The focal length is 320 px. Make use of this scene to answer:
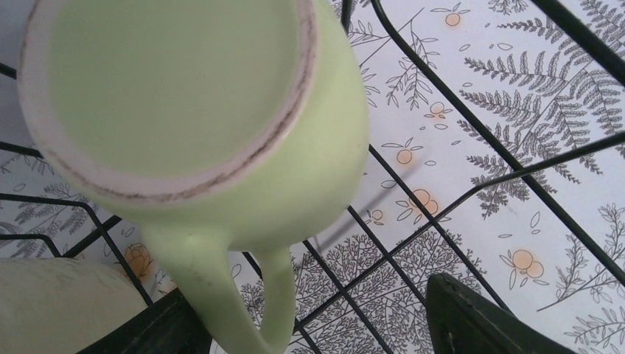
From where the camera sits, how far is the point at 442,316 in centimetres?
8.3

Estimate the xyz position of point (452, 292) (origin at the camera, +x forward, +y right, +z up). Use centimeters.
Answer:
(7.7, 3.4, -2.8)

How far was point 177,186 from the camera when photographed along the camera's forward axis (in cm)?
5.5

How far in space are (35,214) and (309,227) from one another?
19.8 centimetres

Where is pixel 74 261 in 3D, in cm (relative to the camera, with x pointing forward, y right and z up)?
(14.2, -10.8, -3.8)

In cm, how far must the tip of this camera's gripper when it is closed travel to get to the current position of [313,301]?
8.1

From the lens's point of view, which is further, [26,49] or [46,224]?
[46,224]

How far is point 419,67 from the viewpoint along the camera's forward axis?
0.603ft

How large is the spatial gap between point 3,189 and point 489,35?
30.8 cm

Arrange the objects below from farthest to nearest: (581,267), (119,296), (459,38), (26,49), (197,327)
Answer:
(459,38)
(581,267)
(119,296)
(197,327)
(26,49)

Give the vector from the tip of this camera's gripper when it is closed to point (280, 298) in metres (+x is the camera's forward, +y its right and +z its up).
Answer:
(0.015, -0.013, -0.008)

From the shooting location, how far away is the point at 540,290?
160mm

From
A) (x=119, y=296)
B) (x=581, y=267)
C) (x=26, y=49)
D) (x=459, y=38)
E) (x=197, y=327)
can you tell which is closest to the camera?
(x=26, y=49)

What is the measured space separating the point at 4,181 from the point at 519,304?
30.5 centimetres

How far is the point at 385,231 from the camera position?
0.562 feet

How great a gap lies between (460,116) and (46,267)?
0.672 feet

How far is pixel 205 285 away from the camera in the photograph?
68 millimetres

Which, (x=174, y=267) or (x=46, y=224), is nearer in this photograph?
(x=174, y=267)

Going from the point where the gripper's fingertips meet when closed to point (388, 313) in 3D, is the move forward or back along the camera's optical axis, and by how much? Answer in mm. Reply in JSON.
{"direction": "forward", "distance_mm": 70}

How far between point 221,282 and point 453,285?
56 millimetres

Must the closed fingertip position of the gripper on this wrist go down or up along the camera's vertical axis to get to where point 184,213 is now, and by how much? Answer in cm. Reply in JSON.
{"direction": "up", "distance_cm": 2.8}

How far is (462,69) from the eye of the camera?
0.595 ft

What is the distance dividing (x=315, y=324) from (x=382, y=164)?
0.091 meters

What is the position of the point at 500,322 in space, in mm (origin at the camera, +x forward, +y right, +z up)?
(62, 36, -29)

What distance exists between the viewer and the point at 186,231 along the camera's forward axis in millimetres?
61

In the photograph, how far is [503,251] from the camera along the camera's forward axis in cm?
16.4
